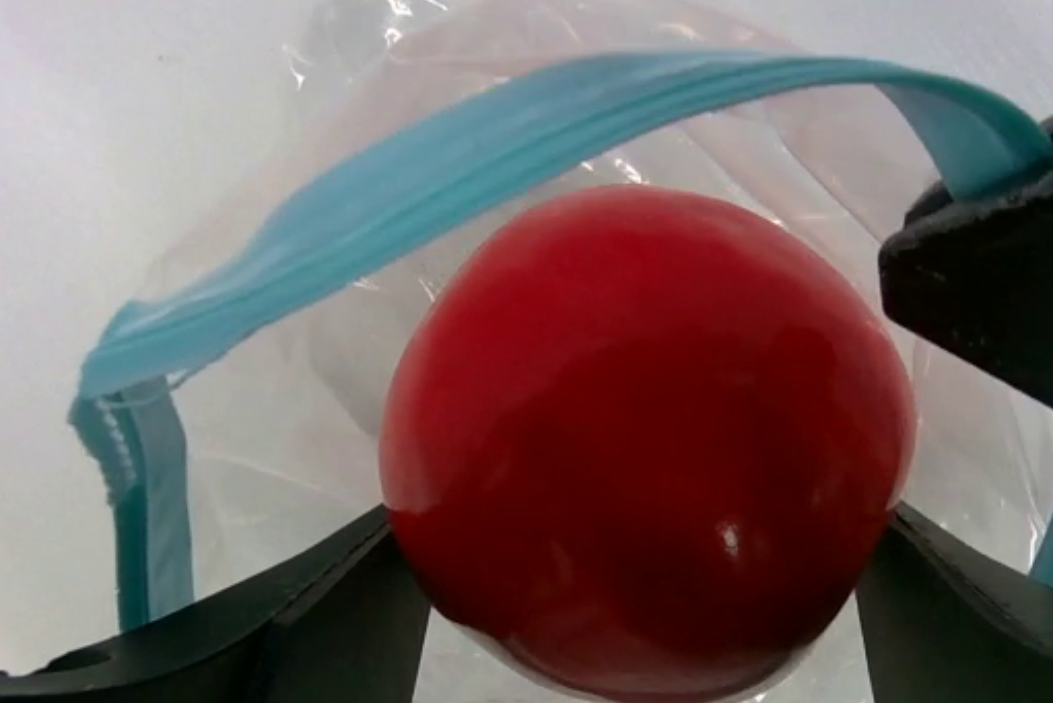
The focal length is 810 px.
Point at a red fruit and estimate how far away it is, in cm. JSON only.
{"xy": [648, 438], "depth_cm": 9.8}
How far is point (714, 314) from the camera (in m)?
0.10
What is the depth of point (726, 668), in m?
0.11
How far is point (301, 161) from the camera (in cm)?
17.8
